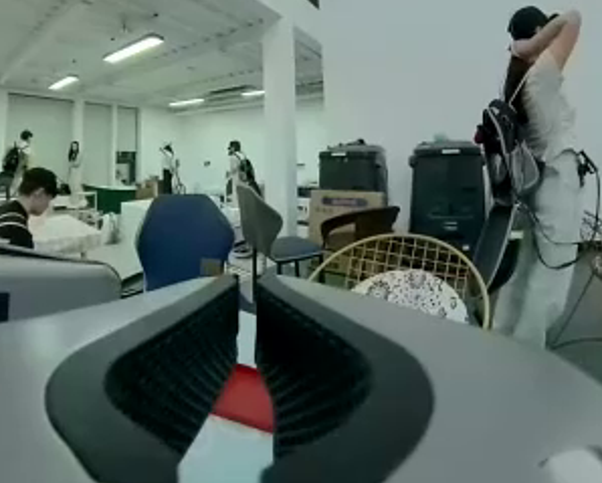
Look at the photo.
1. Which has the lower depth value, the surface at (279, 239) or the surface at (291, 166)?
surface at (279, 239)
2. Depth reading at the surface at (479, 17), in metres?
2.27
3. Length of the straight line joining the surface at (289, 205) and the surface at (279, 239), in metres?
0.79
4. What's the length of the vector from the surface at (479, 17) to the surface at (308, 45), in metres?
1.91
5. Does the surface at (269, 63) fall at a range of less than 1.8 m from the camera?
No
